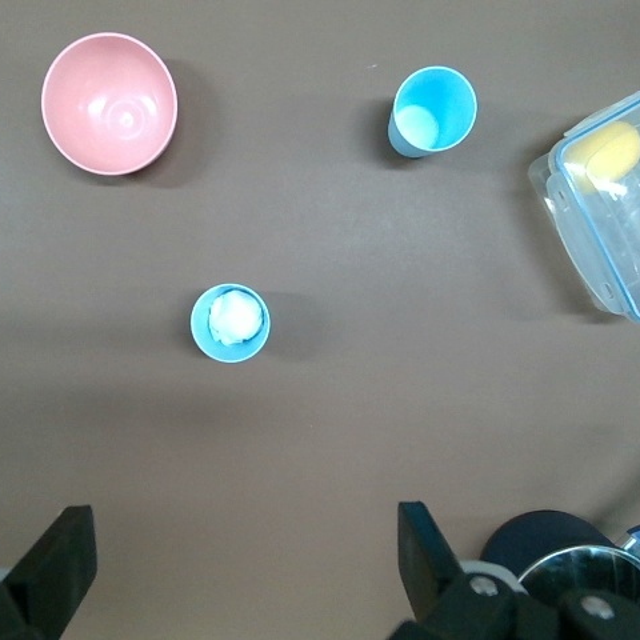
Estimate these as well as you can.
Q1. Give me the width of the pink bowl, please. Measure in cm. Roughly is fine. Leave out the unit.
A1. 13

Q2. The pink bowl — depth in cm? Roughly is fine. Leave out the unit.
A2. 53

